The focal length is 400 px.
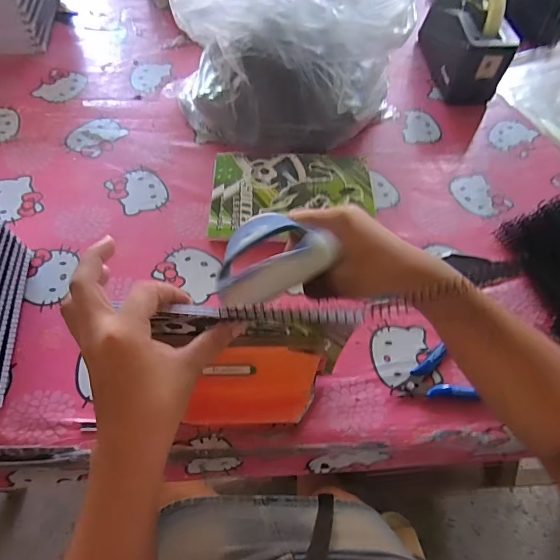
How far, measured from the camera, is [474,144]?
2.172 ft

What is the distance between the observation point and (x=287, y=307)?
32.0 centimetres

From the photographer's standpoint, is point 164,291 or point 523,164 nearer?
point 164,291

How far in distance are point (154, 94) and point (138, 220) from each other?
0.27 meters

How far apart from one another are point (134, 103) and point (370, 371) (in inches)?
21.88

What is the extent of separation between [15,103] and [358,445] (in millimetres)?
706

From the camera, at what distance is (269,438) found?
381 mm

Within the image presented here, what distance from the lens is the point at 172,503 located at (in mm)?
529

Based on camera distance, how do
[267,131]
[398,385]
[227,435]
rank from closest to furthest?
[227,435] → [398,385] → [267,131]

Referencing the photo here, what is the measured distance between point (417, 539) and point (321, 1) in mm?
1175

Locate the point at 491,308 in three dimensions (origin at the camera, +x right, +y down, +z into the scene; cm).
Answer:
(16.1, 2.5, 30.9)

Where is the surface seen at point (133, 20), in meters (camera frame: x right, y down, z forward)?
(-0.272, -0.465, 0.811)

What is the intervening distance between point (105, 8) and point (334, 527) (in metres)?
0.99

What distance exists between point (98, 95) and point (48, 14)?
220 millimetres

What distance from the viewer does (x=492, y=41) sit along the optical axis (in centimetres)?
63.8

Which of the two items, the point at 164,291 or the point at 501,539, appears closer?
the point at 164,291

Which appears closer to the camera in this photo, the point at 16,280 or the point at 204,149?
the point at 16,280

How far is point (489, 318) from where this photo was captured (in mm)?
309

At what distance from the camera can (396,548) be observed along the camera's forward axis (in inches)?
20.36

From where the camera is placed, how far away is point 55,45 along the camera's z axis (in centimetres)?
75.2

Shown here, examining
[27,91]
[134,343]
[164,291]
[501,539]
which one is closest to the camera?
[134,343]

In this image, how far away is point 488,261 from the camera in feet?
1.72

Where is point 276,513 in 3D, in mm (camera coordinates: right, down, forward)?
(-5, 347, 547)
